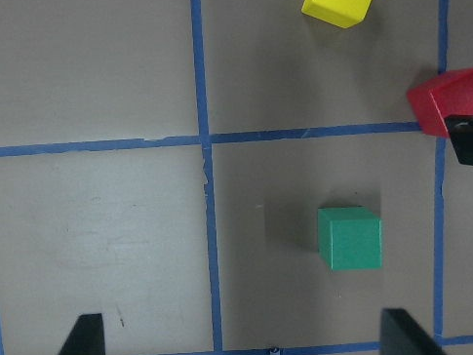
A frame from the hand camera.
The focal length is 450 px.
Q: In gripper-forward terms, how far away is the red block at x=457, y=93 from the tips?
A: Around 26.1 centimeters
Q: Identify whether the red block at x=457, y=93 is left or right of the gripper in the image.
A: Right
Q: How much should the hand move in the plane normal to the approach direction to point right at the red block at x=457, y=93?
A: 21.5 centimeters to the right, 8.8 centimeters up
